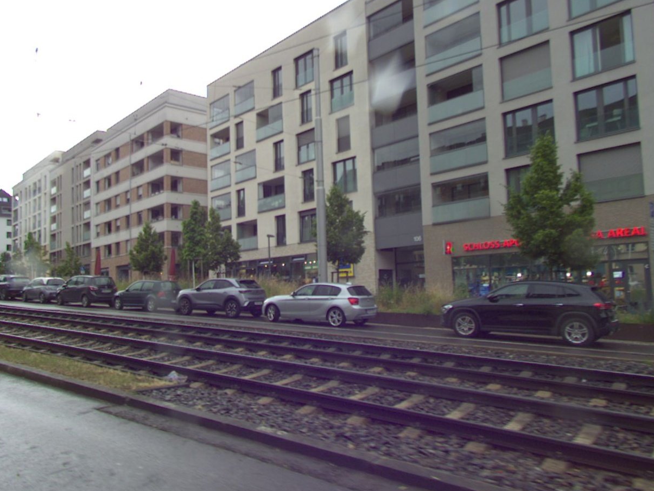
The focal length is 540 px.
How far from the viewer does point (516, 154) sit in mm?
29154

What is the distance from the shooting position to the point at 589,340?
1425cm

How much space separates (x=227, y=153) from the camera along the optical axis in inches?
1852

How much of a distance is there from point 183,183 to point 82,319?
40299 millimetres

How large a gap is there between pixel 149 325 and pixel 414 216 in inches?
822

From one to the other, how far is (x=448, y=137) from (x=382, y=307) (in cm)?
1672

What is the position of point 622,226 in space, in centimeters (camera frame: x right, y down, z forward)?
(1262, -77, 2549)

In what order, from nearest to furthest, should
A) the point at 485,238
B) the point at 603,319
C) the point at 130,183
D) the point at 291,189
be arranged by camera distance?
the point at 603,319 → the point at 485,238 → the point at 291,189 → the point at 130,183

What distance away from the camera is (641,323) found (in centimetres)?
1610

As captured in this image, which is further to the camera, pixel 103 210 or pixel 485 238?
pixel 103 210

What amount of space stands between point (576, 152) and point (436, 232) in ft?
26.3

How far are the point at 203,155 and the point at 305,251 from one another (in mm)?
24639

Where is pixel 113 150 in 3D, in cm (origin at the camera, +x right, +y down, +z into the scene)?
(-2679, -1167, 6520)

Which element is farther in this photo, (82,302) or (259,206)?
(259,206)

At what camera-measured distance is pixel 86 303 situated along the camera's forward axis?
2569 centimetres

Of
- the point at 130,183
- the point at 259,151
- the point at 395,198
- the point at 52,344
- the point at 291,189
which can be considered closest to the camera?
the point at 52,344

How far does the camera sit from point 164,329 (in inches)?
589

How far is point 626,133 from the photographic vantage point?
25563mm

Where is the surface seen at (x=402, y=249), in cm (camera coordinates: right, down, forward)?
(487, 23, 3667)

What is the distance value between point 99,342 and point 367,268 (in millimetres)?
25133

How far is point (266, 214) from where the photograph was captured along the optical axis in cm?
4296

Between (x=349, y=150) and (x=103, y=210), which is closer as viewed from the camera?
(x=349, y=150)

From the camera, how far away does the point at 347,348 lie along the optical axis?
38.6ft
